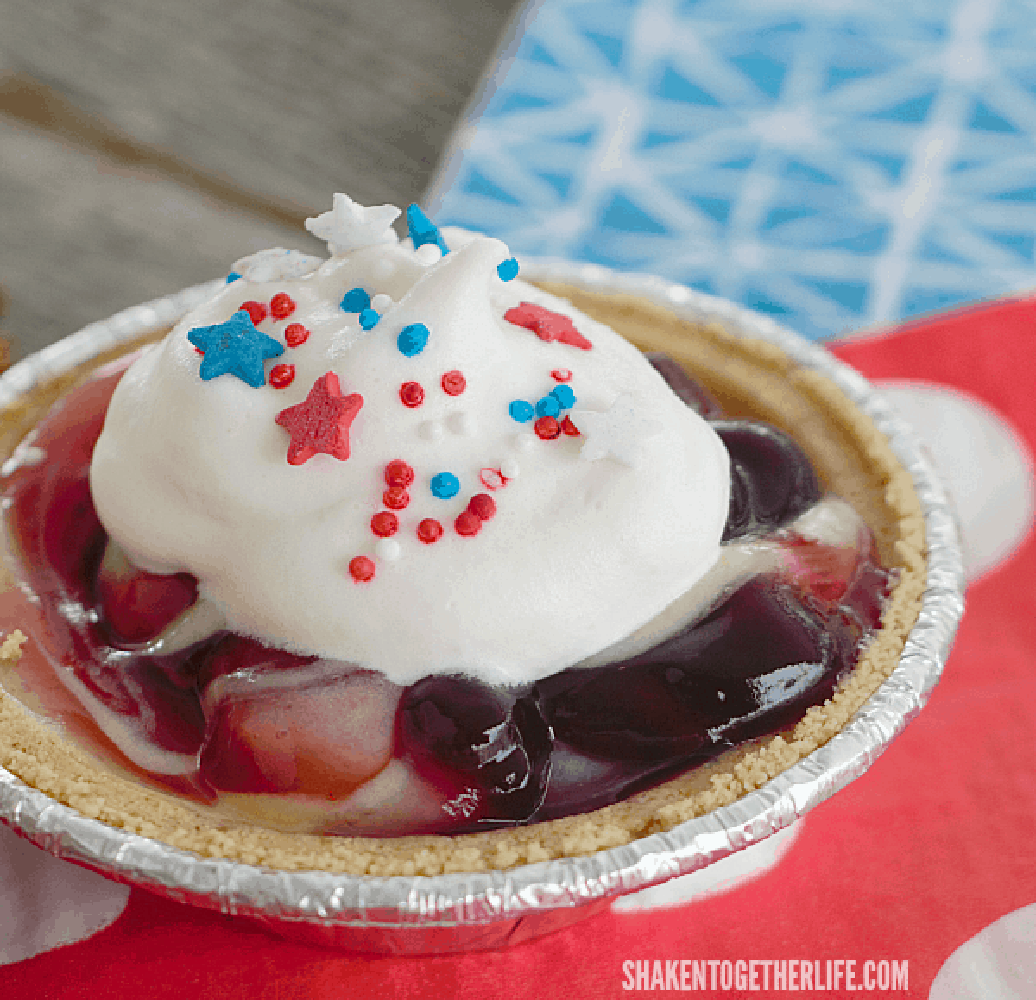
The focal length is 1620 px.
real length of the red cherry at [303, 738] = 18 mm
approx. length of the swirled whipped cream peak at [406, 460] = 60 mm
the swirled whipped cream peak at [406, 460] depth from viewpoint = 153 mm
